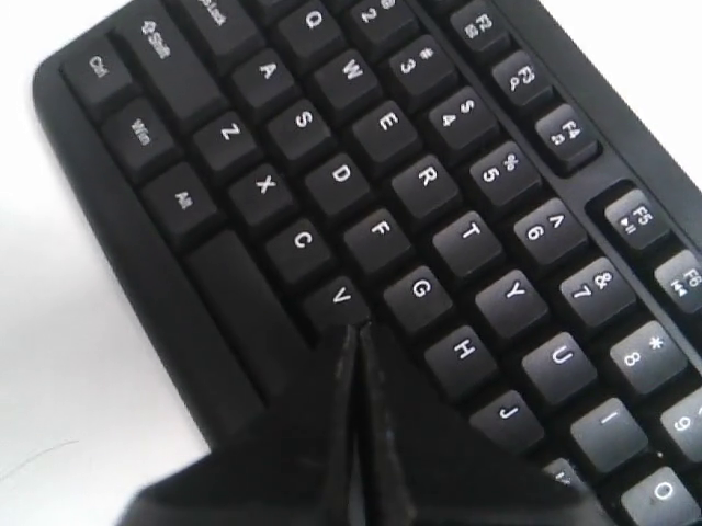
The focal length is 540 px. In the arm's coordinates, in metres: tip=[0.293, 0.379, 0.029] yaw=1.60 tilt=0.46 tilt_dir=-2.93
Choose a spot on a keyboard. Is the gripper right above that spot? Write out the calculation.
Keyboard: pixel (291, 169)
Where the gripper would land: (361, 378)
Offset right in the image ≈ -0.020 m
Offset up in the image ≈ 0.057 m
Image right, in the arm's axes = (cos(yaw), sin(yaw)) = (cos(1.60), sin(1.60)) = (-0.029, 1.000)
Image up, in the arm's axes = (-sin(yaw), cos(yaw)) = (-1.000, -0.029)
Move = offset right · image right + offset up · image up = -0.020 · (-0.029, 1.000) + 0.057 · (-1.000, -0.029) = (-0.056, -0.022) m
Target = tip + move = (0.293, 0.379) + (-0.056, -0.022) = (0.237, 0.357) m
Distance to move = √((-0.056)² + (-0.022)²) = 0.060 m
Lined up (within 0.02 m)? 0.060 ≥ 0.02, so no
